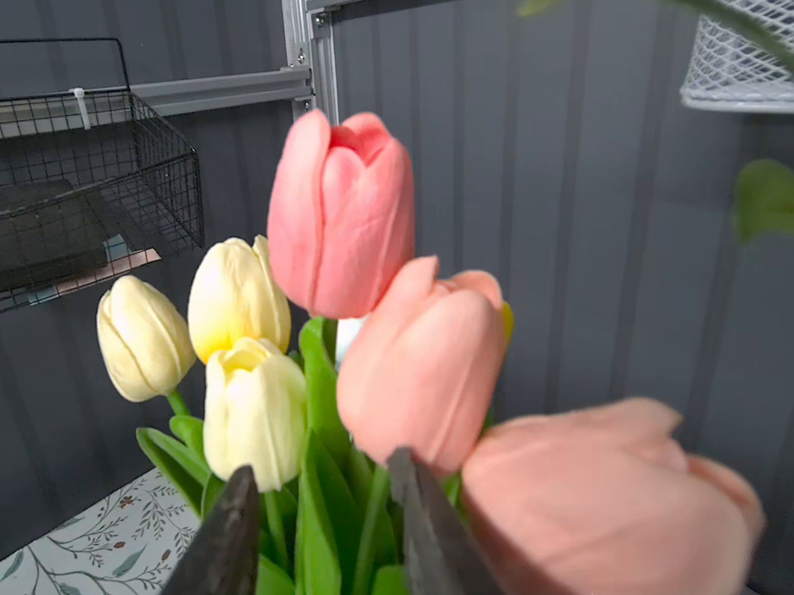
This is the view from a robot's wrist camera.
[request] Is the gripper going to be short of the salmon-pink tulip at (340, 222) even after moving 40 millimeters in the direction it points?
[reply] nope
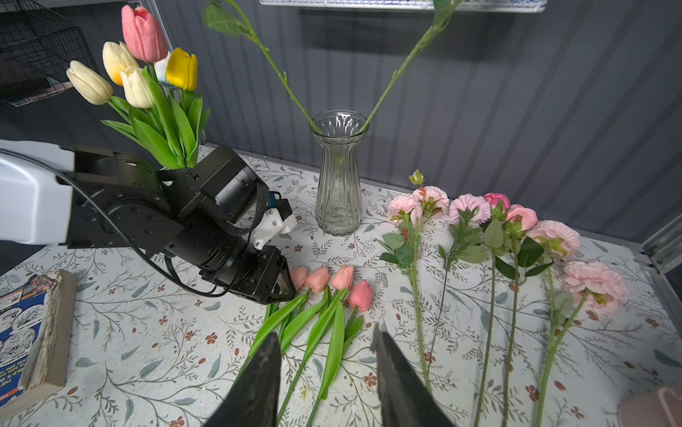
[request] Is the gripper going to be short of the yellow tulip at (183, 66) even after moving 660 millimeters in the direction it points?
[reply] nope
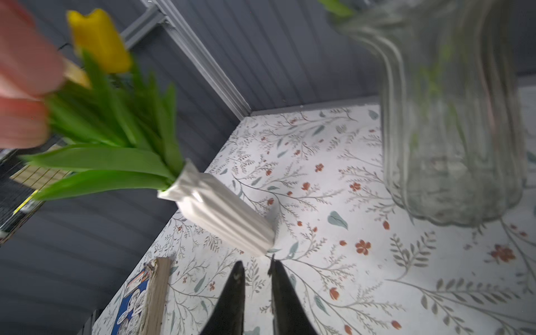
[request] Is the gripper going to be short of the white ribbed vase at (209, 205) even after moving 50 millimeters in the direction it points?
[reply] yep
